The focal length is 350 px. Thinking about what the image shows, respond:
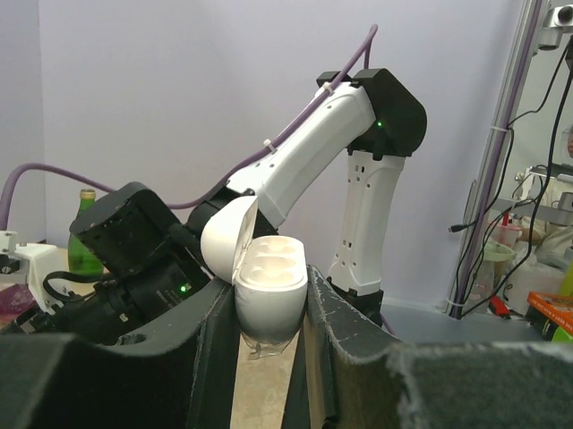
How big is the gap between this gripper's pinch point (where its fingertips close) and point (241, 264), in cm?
2.9

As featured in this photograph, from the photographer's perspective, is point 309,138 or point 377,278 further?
point 377,278

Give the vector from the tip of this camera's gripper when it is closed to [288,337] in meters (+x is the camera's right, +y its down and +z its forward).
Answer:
(0.007, 0.016, -0.032)

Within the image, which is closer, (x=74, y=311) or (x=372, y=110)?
(x=74, y=311)

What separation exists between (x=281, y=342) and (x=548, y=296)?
0.885 m

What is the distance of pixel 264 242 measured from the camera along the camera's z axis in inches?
5.48

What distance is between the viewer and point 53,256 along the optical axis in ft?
1.029

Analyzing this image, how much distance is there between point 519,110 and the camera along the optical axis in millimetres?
707

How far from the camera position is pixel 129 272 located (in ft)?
0.929

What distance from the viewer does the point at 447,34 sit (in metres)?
0.683

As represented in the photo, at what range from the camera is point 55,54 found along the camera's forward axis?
2.625ft

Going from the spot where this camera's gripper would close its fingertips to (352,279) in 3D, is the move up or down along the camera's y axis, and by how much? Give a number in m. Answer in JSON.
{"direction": "down", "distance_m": 0.060}

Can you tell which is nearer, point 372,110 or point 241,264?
point 241,264

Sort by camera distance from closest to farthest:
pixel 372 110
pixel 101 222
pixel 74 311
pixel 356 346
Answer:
pixel 356 346
pixel 101 222
pixel 74 311
pixel 372 110

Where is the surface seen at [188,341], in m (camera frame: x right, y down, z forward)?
(-0.021, 0.025, 0.069)

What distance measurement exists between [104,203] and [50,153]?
746 millimetres

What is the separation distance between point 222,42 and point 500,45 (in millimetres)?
563

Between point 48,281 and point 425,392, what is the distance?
0.353 metres

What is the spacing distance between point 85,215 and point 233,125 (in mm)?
546

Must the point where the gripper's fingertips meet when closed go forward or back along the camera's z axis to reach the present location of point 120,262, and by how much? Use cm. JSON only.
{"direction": "forward", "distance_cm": 13.0}

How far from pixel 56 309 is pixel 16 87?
71.4 cm

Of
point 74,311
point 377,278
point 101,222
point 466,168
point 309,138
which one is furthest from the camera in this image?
point 466,168

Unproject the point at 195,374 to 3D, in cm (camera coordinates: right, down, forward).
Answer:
(-1.8, 2.9, 6.4)

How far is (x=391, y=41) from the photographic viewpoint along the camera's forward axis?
699 mm

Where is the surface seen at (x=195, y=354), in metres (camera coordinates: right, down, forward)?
(-0.018, 0.026, 0.065)

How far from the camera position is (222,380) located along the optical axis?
0.091 meters

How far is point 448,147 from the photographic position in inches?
28.70
